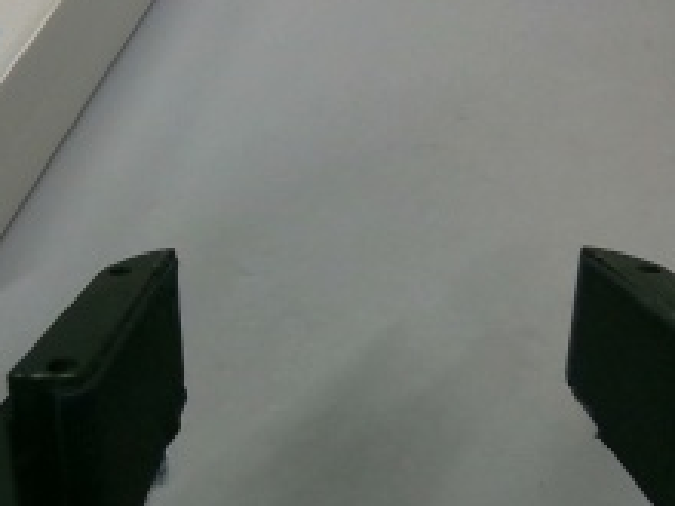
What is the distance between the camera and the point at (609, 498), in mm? 124
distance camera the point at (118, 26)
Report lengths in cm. 18.3
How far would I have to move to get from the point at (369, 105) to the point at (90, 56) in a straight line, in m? 0.076
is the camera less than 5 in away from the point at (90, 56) No
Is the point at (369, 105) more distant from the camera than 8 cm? Yes
